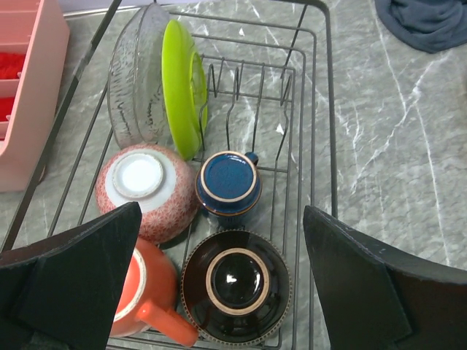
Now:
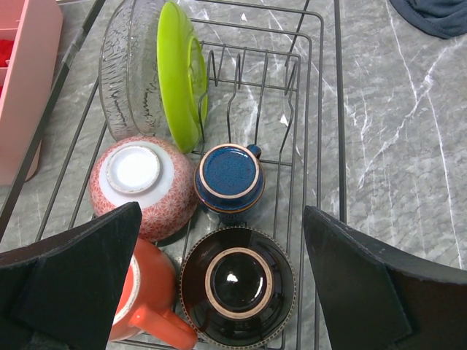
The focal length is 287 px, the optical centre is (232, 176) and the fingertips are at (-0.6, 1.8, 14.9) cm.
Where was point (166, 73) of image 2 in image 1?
[169, 85]
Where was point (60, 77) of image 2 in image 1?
[71, 89]
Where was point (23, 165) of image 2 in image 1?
[36, 171]
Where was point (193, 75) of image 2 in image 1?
[194, 87]
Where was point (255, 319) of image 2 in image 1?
[253, 315]
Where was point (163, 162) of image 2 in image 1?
[165, 169]
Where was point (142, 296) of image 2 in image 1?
[148, 292]
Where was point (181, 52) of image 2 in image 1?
[183, 65]
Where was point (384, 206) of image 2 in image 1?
[375, 211]
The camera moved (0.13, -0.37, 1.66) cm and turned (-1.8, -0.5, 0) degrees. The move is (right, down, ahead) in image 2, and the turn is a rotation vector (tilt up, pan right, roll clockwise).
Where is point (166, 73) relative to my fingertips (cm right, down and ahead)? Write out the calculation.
In image 1: (169, 85)
Lens distortion: small
With the camera's turn undone = (169, 85) rotated by (1.8, 0.5, 0) degrees = (171, 75)
Shift in x = 171 - 166 = 5 px, too small to triangulate
Depth by eye ≈ 23.5 cm
Right of the camera ≈ -5.5 cm
Down from the camera ≈ -8.6 cm
Offset = (right, down, depth) - fingertips = (-5.5, -8.6, 23.5) - (-0.6, 1.8, 14.9) = (-4.9, -10.4, 8.6) cm
Is that point where the fingertips would close? no
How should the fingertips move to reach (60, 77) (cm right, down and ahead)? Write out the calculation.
In image 1: (71, 89)
Lens distortion: small, but the shift is too small to rely on once the turn is undone
Depth by eye ≈ 25.5 cm
Right of the camera ≈ -15.5 cm
Down from the camera ≈ -9.0 cm
Offset = (right, down, depth) - fingertips = (-15.5, -9.0, 25.5) - (-0.6, 1.8, 14.9) = (-14.9, -10.8, 10.6) cm
Is that point where the fingertips would close? no
